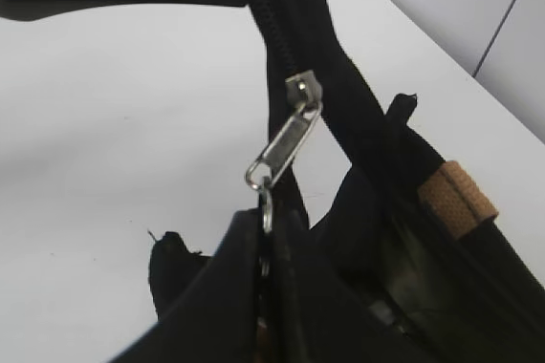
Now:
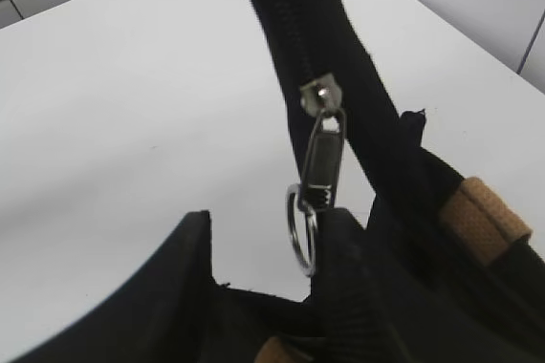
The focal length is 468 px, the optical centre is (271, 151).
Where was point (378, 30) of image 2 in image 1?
[349, 22]
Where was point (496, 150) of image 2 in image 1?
[450, 145]
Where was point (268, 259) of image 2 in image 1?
hidden
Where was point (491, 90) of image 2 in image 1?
[449, 89]
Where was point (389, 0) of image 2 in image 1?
out of view
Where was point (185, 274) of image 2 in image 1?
on the gripper
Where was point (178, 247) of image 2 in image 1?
on the gripper
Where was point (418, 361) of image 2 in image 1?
on the gripper
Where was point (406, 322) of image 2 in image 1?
on the gripper
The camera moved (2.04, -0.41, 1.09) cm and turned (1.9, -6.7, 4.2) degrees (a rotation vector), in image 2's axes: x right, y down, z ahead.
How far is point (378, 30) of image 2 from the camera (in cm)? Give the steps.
In image 1: (349, 22)
Lens distortion: small
With the camera's turn undone = (349, 22) rotated by (-1.9, 6.7, -4.2) degrees = (396, 28)
Parallax in x = 396 - 378 = 18 px
Pixels from centre = 396 - 271 = 125 px
Depth = (focal length * move right - pixels from centre * move ahead) / parallax = (468 * 2.04 - 125 * 1.09) / 18 = (954.72 - 136.25) / 18 = 818.47 / 18 = 45.5 cm
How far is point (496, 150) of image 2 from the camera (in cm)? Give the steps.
In image 1: (450, 145)
Lens distortion: small
With the camera's turn undone = (450, 145) rotated by (-1.9, 6.7, -4.2) degrees = (515, 145)
Parallax in x = 515 - 496 = 19 px
Pixels from centre = 515 - 271 = 244 px
Depth = (focal length * move right - pixels from centre * move ahead) / parallax = (468 * 2.04 - 244 * 1.09) / 19 = (954.72 - 265.96) / 19 = 688.76 / 19 = 36.3 cm
